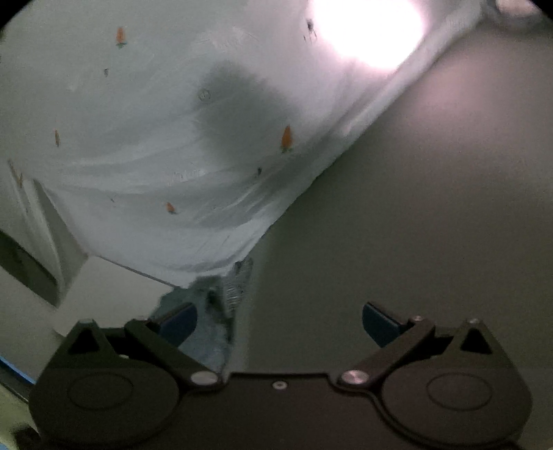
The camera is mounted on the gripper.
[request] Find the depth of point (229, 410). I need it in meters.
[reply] 0.047m.
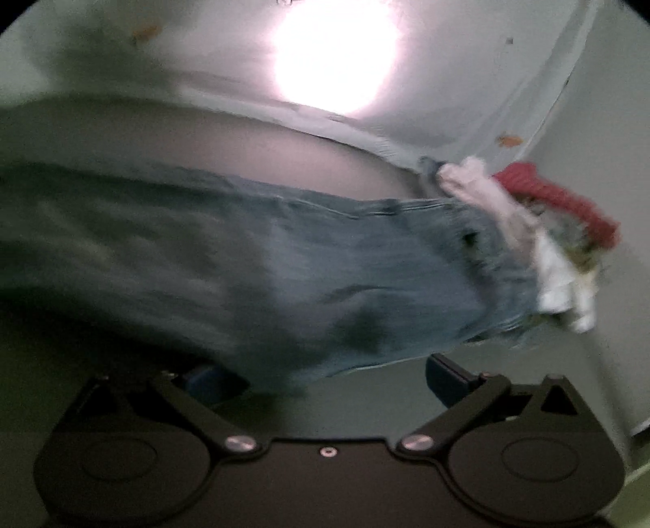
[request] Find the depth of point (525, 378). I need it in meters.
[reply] 0.318m.
